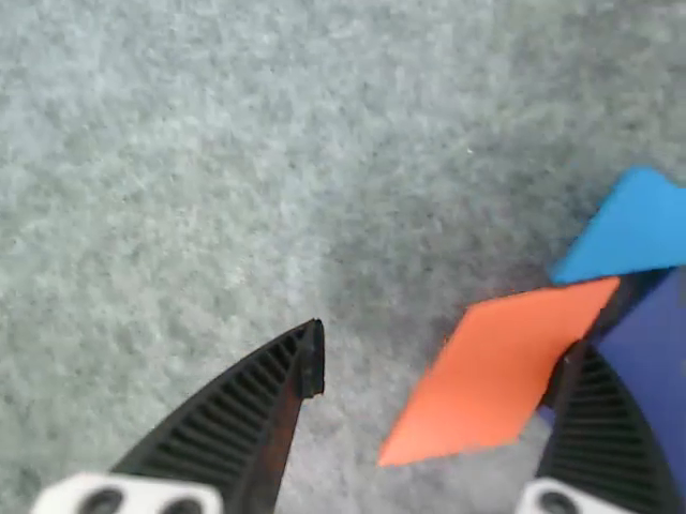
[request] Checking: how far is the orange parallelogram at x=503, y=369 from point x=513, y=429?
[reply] about 1.8 centimeters
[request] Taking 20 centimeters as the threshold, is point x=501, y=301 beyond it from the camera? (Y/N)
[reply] N
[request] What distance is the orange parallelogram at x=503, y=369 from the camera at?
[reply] about 11.4 centimeters
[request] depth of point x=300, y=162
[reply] about 13.7 centimeters
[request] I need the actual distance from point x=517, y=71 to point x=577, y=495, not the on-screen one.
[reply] about 10.0 centimeters
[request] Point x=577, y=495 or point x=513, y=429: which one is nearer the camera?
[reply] point x=577, y=495
